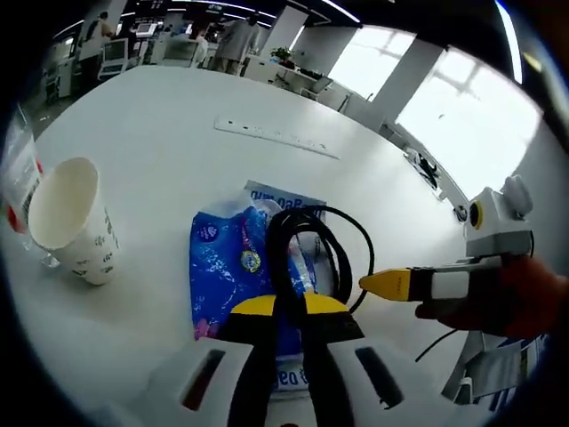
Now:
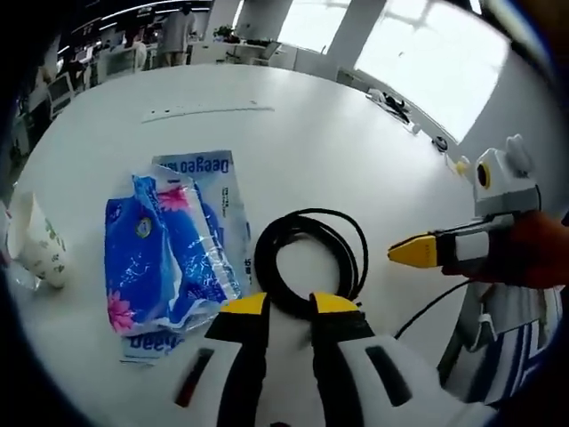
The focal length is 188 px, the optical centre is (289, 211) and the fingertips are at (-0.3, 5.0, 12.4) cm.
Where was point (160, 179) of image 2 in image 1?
[271, 214]
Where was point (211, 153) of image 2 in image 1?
[307, 198]
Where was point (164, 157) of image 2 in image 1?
[261, 185]
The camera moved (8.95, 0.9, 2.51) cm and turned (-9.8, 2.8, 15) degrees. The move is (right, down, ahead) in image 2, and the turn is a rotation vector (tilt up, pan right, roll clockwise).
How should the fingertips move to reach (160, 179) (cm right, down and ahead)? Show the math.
Same point in image 1: (271, 214)
Lens distortion: too large to triangulate
Estimated depth ≈ 15.9 cm
Right of the camera ≈ -13.4 cm
Down from the camera ≈ -3.4 cm
Offset = (right, down, depth) - fingertips = (-13.4, -3.4, 15.9) - (-0.3, 5.0, 12.4) = (-13.1, -8.4, 3.5) cm
Is that point where the fingertips would close? no
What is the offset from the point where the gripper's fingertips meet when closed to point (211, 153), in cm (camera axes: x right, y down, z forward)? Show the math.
Same point in image 1: (307, 198)
Lens distortion: too large to triangulate
Estimated depth ≈ 19.0 cm
Right of the camera ≈ -8.8 cm
Down from the camera ≈ -6.5 cm
Offset = (right, down, depth) - fingertips = (-8.8, -6.5, 19.0) - (-0.3, 5.0, 12.4) = (-8.5, -11.5, 6.6) cm
Is that point where the fingertips would close? no
